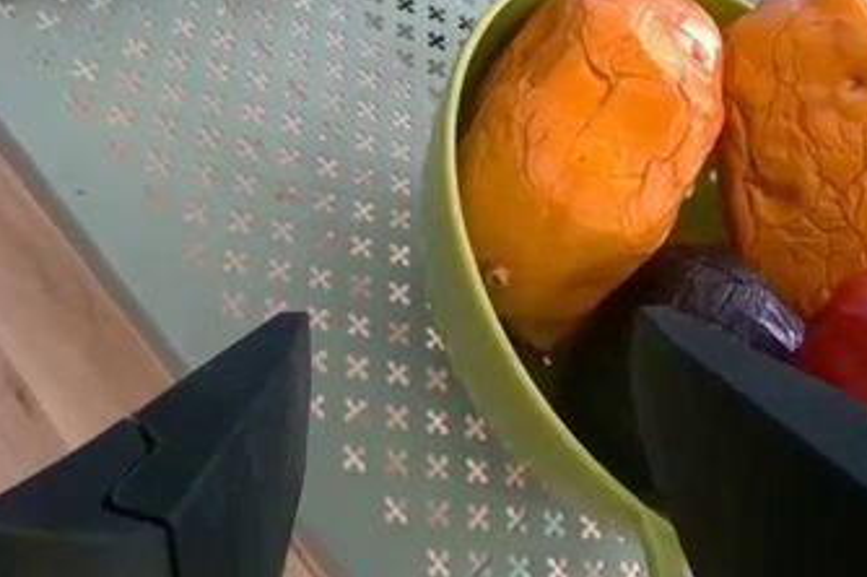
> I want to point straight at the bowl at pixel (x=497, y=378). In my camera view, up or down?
down
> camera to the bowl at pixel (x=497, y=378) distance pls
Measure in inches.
6.4 inches
